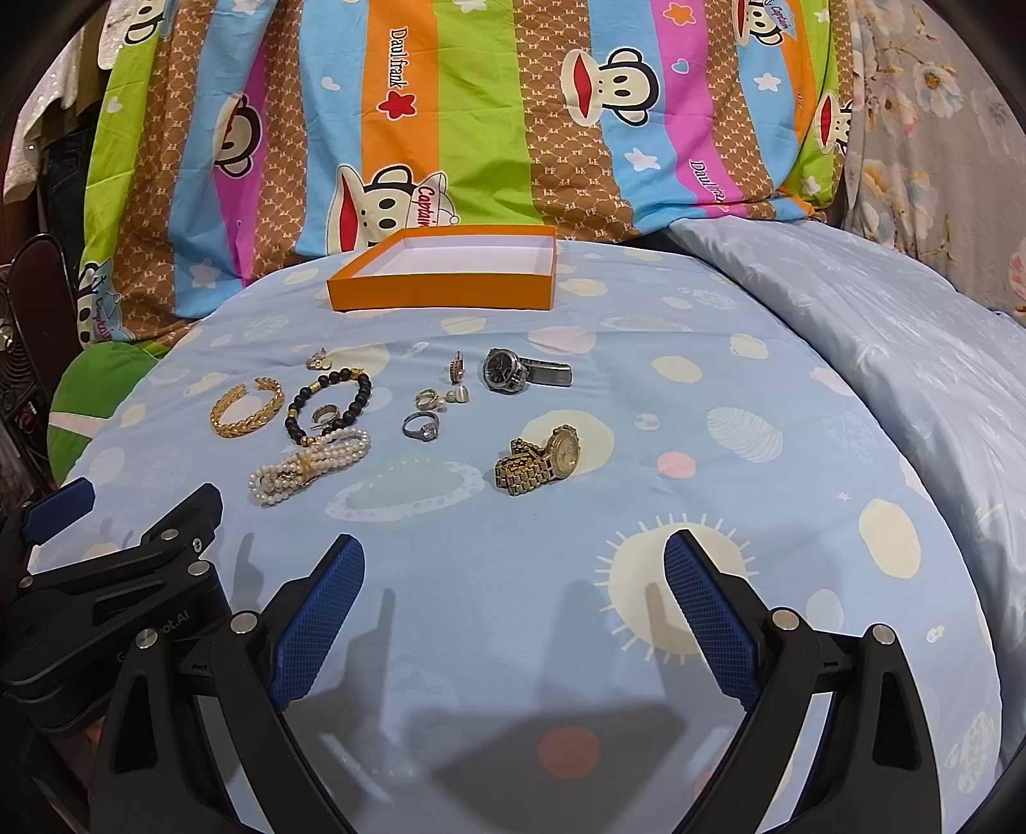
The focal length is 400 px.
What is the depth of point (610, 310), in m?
0.324
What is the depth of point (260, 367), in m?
0.275
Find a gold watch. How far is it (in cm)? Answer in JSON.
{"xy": [532, 464], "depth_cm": 17.7}
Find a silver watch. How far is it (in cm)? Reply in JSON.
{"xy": [507, 372], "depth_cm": 23.3}
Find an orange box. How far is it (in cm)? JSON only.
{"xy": [486, 253], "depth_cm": 45.5}
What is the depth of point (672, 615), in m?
0.131
